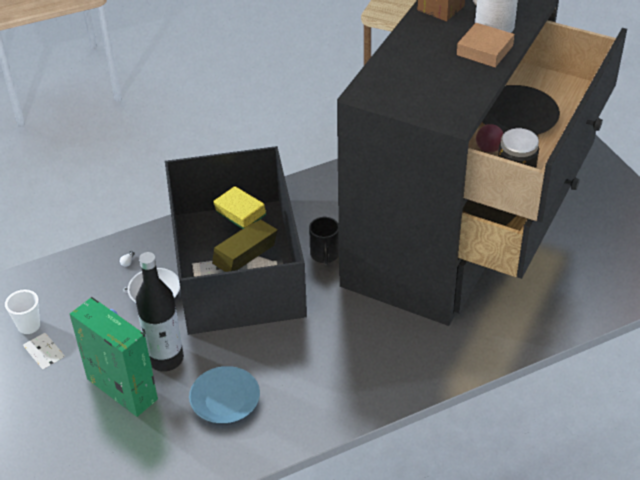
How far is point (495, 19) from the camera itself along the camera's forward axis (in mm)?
2246

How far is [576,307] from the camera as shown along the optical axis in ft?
8.01

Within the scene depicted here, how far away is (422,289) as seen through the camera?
2.37m

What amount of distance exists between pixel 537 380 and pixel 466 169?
4.585 feet

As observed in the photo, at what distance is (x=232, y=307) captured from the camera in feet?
7.79

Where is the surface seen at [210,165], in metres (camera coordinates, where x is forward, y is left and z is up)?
(2.583, 0.251, 0.171)

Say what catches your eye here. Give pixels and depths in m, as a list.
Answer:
- block (244, 246): 2.428 m

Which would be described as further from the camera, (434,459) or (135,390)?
(434,459)

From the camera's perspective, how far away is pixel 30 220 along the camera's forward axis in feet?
12.79

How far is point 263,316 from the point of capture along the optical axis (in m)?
2.41

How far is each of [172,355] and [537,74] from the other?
0.99m

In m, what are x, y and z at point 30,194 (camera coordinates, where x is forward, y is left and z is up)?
(3.995, 1.028, 0.162)

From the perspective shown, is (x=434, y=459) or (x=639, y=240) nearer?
(x=639, y=240)

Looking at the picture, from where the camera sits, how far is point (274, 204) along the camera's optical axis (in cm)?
269.0

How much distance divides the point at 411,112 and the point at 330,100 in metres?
2.25

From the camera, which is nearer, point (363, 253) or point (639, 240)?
point (363, 253)

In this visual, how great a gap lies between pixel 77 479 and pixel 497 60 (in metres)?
1.15

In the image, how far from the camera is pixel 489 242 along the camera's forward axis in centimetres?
223.0
